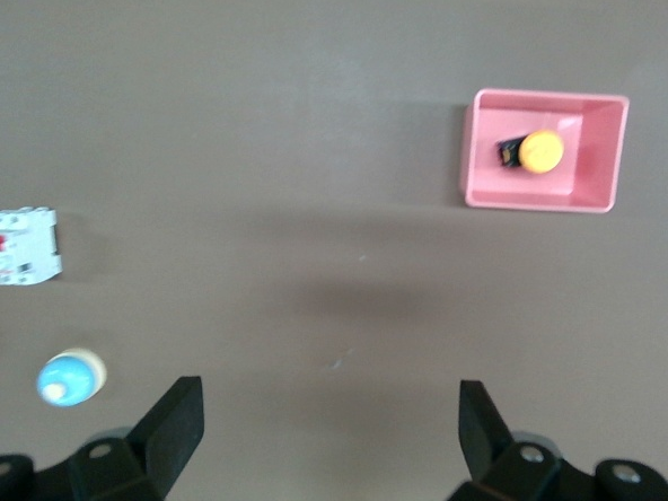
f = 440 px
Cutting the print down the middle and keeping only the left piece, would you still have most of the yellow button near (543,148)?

no

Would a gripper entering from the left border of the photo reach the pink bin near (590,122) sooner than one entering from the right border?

no

